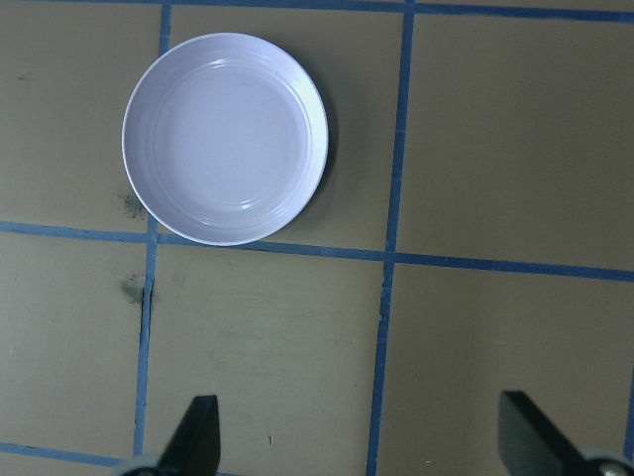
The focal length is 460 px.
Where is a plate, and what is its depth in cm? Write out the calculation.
Position in the image: (225, 133)
Edges: (224, 33), (224, 245)
Size in the image = 245 - 33 = 212 px
Actual size: about 19.9 cm
Depth = focal length * actual size / size in the image = 460 * 19.9 / 212 = 43.2 cm
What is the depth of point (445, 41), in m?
0.436
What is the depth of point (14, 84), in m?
0.476
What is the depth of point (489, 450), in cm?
44.3
